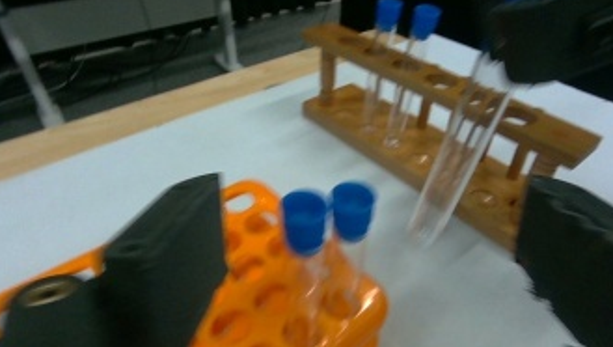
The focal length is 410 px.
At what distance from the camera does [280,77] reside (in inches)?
20.38

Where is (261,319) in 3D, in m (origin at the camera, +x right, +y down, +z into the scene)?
(-0.020, 0.065, 0.180)

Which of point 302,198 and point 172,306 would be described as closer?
point 172,306

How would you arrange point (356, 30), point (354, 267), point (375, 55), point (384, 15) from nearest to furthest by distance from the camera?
point (354, 267)
point (384, 15)
point (375, 55)
point (356, 30)

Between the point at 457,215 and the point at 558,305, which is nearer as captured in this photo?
the point at 558,305

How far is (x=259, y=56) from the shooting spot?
2004 millimetres

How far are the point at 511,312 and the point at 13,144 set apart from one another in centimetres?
45.5

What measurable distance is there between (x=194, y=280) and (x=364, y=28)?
4.791 feet

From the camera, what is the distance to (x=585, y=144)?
21.9cm

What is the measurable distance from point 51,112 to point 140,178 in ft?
4.728

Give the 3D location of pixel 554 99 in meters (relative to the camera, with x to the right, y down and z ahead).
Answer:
(0.272, -0.081, 0.427)

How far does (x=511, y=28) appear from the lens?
0.335 ft

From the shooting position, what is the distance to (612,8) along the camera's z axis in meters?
0.095

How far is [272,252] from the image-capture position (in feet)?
0.704

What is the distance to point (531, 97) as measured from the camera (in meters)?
0.430

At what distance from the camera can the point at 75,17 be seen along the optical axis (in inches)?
58.50

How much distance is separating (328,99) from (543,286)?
32.3 cm

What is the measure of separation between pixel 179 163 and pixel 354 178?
0.484 ft

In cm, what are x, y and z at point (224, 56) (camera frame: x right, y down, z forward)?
(-36.5, -52.5, 187.1)

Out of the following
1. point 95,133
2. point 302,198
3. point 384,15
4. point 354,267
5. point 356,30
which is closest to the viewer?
point 302,198

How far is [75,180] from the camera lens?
33.4cm

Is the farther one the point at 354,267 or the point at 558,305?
the point at 354,267

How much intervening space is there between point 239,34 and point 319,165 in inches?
81.04
